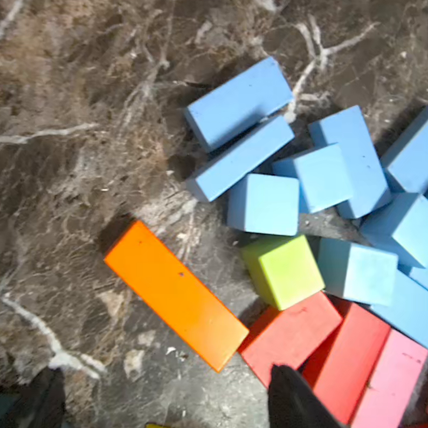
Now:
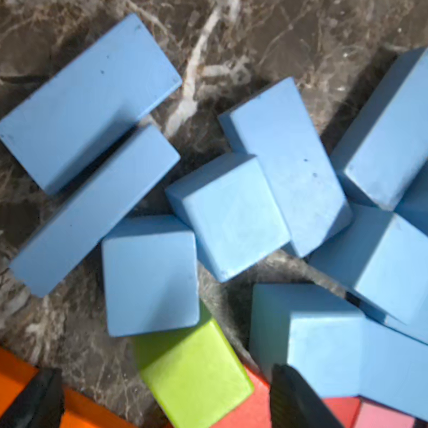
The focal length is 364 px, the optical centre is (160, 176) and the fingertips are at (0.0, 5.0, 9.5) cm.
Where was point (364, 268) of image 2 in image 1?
[399, 224]
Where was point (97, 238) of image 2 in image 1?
[243, 174]
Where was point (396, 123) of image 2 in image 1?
[423, 144]
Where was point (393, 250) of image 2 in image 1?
[418, 216]
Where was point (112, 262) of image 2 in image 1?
[252, 187]
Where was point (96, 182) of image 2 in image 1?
[246, 142]
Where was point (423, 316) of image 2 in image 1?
out of view
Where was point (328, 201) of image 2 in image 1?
[376, 184]
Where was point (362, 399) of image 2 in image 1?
[391, 327]
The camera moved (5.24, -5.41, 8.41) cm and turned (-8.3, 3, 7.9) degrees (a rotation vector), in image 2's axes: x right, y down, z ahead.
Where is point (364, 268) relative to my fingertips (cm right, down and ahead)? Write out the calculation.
Match in image 1: (399, 224)
Lens distortion: small
With the camera's turn undone = (399, 224) rotated by (8.3, -3, -7.9) degrees = (373, 140)
Parallax in y = 140 - 268 = -128 px
Pixels from centre = 140 - 176 = -36 px
Depth = (focal length * move down - pixels from centre * move ahead) / parallax = (364 * (-5.41) - (-36) * 8.41) / (-128) = (-1969.24 - (-302.76)) / (-128) = -1666.48 / (-128) = 13.0 cm
Right of the camera ≈ 7.3 cm
Down from the camera ≈ 3.1 cm
Offset = (right, down, depth) - fingertips = (7.3, 3.1, 13.0) - (0.0, 5.0, 9.5) = (7.3, -1.9, 3.5) cm
Between the fingers? no
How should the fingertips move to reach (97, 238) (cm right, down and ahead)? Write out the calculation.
Match in image 1: (243, 174)
Lens distortion: small
With the camera's turn undone = (243, 174) rotated by (8.3, -3, -7.9) degrees = (219, 111)
Parallax in y = 111 - 238 = -127 px
Pixels from centre = 111 - 176 = -65 px
Depth = (focal length * move down - pixels from centre * move ahead) / parallax = (364 * (-5.41) - (-65) * 8.41) / (-127) = (-1969.24 - (-546.65)) / (-127) = -1422.59 / (-127) = 11.2 cm
Right of the camera = (x - centre x) * depth / focal length = (97 - 160) * 11.2 / 364 = -1.9 cm
Down from the camera = (y - centre y) * depth / focal length = (238 - 176) * 11.2 / 364 = 1.9 cm
Offset = (right, down, depth) - fingertips = (-1.9, 1.9, 11.2) - (0.0, 5.0, 9.5) = (-1.9, -3.1, 1.7) cm
Between the fingers? no
